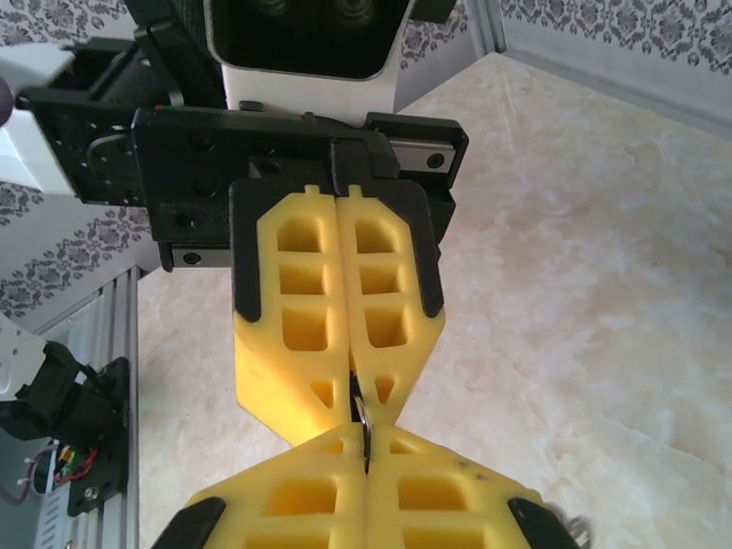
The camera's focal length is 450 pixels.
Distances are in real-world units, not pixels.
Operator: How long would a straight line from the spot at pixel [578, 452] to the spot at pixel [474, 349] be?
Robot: 121 mm
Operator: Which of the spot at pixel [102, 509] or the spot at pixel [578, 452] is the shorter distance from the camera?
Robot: the spot at pixel [578, 452]
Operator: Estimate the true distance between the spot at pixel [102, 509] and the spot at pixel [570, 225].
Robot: 575 mm
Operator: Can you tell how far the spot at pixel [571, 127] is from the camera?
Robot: 549 mm
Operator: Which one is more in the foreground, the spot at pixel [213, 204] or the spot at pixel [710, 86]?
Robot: the spot at pixel [213, 204]
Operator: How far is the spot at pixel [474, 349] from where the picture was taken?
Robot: 416 mm
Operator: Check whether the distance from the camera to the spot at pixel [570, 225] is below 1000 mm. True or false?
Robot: true
